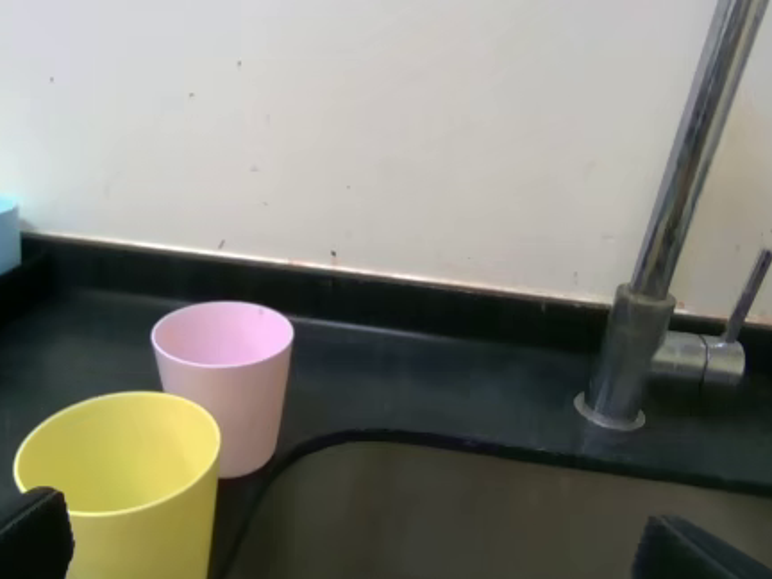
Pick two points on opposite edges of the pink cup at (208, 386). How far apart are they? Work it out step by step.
True span ≈ 6.6 cm
Endpoints: (161, 381), (285, 396)
Span in pixels = √((285 - 161)² + (396 - 381)²) = 125 px
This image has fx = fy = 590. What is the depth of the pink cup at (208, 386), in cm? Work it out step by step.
Depth = focal length × true span / span in pixels = 590 × 6.6 / 125 = 31.2 cm
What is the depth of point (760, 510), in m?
0.351
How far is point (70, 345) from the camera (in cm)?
45.1
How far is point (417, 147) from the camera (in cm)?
44.9
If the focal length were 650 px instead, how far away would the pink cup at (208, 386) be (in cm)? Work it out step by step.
Depth = focal length × true span / span in pixels = 650 × 6.6 / 125 = 34.3 cm
